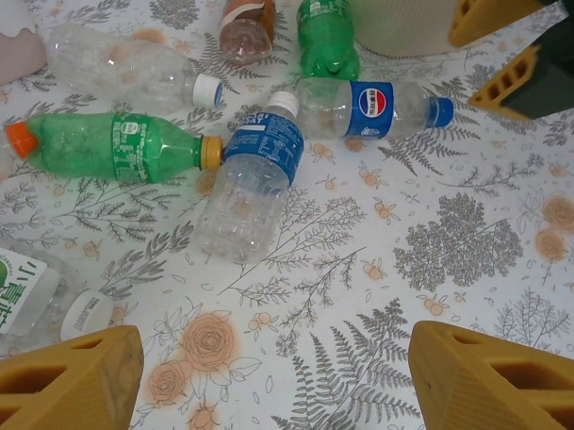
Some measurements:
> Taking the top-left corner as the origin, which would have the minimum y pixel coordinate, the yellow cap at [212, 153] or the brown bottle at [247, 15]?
The brown bottle.
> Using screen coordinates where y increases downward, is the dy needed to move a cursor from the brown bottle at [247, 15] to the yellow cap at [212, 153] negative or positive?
Positive.
